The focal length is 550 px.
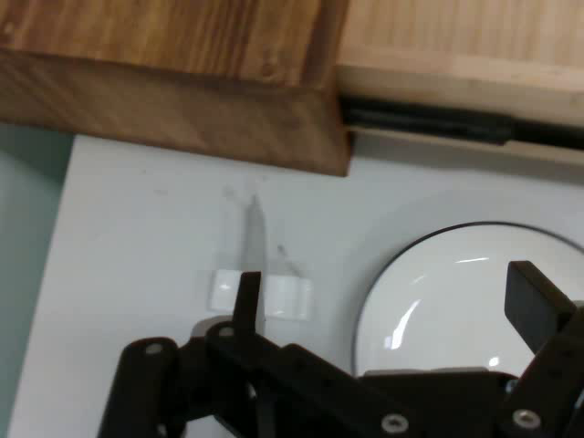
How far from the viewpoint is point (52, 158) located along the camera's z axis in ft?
1.973

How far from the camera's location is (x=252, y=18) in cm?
31.7

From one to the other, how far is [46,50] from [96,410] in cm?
25.7

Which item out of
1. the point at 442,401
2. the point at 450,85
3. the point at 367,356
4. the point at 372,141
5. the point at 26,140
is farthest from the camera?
the point at 26,140

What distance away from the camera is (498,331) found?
1.272 ft

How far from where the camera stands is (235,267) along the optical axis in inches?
16.75

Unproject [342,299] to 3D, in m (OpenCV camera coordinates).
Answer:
(0.037, 0.060, 0.407)

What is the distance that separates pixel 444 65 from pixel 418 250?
0.424 ft

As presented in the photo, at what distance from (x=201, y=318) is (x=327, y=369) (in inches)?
12.67

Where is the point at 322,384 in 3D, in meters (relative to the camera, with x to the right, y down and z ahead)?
(0.006, 0.032, 0.106)

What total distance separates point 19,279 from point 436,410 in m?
0.556

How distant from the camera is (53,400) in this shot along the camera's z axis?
42.2 centimetres

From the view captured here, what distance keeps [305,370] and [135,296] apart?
34.6 centimetres

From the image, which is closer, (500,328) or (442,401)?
(442,401)

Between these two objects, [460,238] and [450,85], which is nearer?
[450,85]

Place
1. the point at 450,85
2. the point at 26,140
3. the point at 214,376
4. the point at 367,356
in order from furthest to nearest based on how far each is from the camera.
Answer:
the point at 26,140 → the point at 367,356 → the point at 450,85 → the point at 214,376

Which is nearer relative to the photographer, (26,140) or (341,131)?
(341,131)

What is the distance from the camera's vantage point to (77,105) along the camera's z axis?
407 millimetres

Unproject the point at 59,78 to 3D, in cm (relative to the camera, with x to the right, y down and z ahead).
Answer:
(-15.2, -9.2, 36.4)

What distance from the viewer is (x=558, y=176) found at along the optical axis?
0.409m

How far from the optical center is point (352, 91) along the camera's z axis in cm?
36.4

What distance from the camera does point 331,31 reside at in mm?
311

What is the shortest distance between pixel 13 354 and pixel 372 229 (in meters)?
0.399
